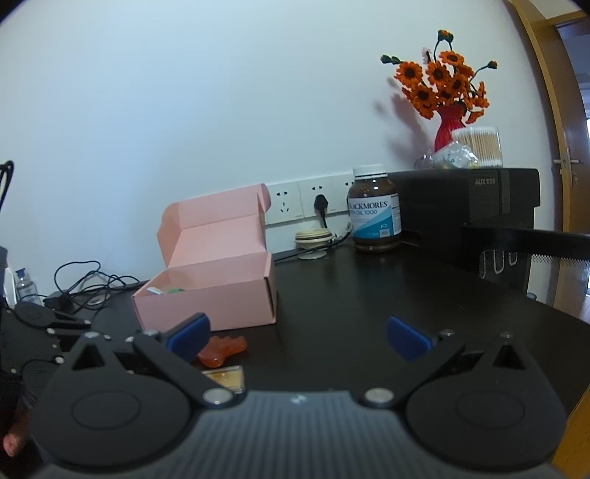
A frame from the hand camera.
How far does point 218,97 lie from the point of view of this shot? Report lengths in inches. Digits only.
21.8

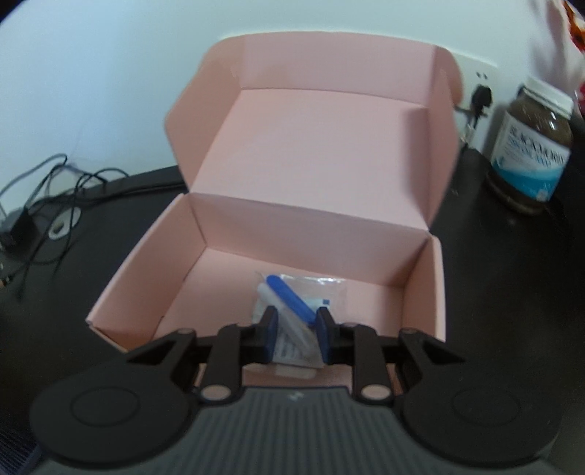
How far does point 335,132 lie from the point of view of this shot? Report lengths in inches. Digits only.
7.0

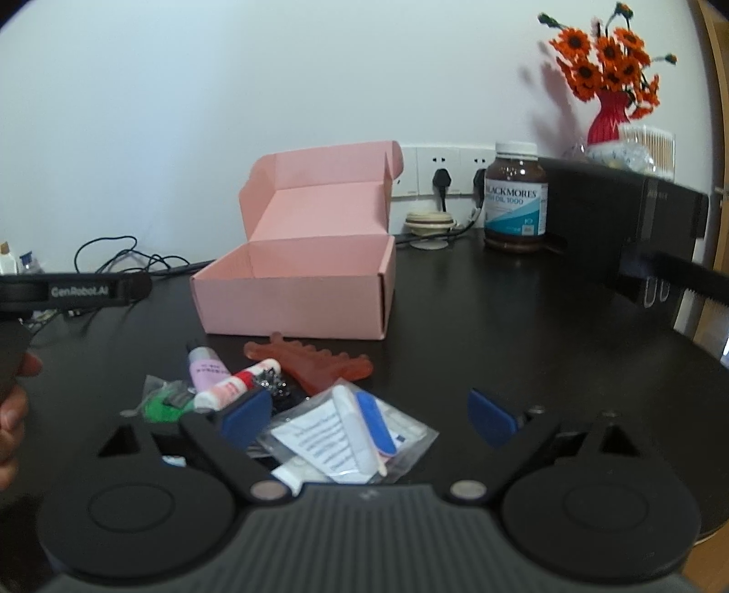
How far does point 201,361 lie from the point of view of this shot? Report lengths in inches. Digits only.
8.3

